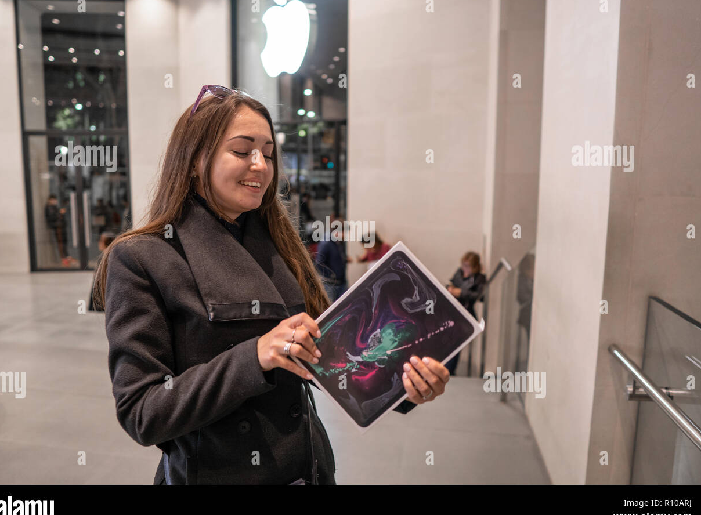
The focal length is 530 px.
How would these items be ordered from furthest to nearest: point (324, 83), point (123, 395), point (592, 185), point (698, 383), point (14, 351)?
point (324, 83) > point (14, 351) > point (592, 185) > point (698, 383) > point (123, 395)

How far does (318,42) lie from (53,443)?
7795 mm

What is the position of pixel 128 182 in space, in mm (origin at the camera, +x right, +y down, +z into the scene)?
(-4776, -1616, 11310)

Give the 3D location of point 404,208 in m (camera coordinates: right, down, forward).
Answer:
(0.81, -0.73, 7.89)

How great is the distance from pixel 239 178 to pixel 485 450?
3.02 metres

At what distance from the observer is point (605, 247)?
2.40 meters

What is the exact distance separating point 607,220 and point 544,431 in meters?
1.70

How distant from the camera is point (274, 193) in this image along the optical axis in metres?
1.48

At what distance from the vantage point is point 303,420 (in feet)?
4.45

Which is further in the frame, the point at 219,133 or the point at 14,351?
the point at 14,351

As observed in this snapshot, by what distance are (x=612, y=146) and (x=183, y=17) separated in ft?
32.9

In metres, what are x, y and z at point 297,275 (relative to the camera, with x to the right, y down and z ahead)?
(-0.15, 0.05, 1.48)

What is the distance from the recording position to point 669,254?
2.37 m

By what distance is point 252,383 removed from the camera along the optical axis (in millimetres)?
1095

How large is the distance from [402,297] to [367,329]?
0.37 feet

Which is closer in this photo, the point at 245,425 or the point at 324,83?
the point at 245,425

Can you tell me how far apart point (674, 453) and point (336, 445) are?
204cm

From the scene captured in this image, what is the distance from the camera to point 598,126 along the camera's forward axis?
2542mm

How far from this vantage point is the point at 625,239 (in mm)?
2380

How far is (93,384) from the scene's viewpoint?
4755 mm

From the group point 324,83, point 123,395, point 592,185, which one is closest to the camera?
point 123,395

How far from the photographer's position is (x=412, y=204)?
7820 mm

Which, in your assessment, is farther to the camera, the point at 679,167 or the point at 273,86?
the point at 273,86
